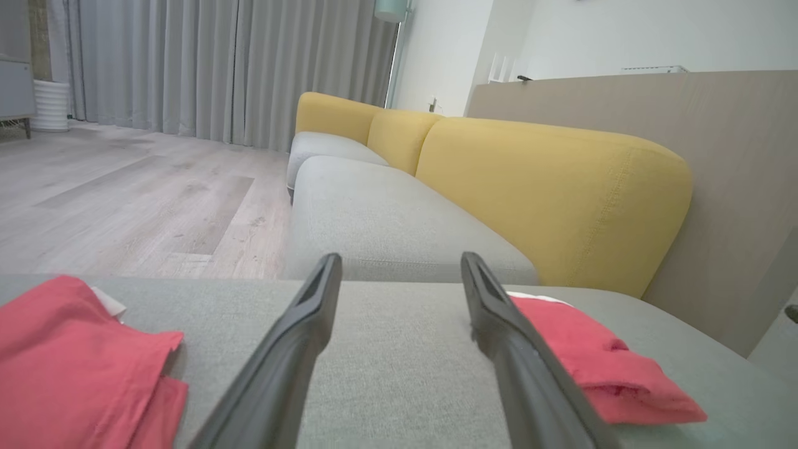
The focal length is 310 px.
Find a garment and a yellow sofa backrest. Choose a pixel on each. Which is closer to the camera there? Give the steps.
Garment: pixel (90, 396), depth: about 14.3 cm
Yellow sofa backrest: pixel (580, 192), depth: about 70.8 cm
Depths: 14.3 < 70.8
Closer to the camera: garment
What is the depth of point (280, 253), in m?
1.207
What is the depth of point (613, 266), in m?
0.713
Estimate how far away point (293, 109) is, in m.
3.200
